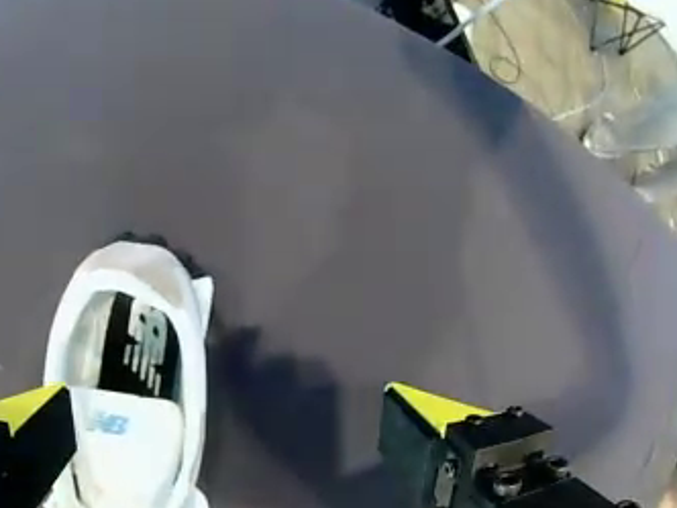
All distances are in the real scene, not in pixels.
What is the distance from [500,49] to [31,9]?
65.48 inches

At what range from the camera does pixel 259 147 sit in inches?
12.86

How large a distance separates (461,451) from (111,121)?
32.5cm

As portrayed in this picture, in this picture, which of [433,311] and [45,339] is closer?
[45,339]

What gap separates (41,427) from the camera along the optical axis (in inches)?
2.88

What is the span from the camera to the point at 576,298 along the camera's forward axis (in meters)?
0.420

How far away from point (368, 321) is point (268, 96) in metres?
0.197

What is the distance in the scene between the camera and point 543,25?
169.2cm

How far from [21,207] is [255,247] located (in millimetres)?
186

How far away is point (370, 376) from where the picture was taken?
33.1 cm

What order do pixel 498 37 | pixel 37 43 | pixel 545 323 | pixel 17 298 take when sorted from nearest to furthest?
pixel 17 298, pixel 37 43, pixel 545 323, pixel 498 37

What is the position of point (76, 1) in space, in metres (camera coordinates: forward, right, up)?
(0.291, -0.227, 0.235)

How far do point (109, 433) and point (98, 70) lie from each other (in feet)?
0.922

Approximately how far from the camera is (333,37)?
0.365 m

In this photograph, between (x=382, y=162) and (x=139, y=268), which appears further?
(x=382, y=162)

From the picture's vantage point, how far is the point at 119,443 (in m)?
0.194

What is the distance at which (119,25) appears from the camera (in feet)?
0.990

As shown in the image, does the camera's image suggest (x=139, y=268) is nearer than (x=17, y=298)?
Yes

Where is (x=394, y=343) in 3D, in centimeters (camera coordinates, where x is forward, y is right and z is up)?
(34.1, 4.7, -7.1)

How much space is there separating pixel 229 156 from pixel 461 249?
0.214 meters

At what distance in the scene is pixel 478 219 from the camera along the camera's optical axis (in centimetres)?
38.5

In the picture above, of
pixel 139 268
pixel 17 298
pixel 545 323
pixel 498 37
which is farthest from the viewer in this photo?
pixel 498 37

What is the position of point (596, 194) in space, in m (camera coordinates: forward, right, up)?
(0.457, 0.322, 0.063)
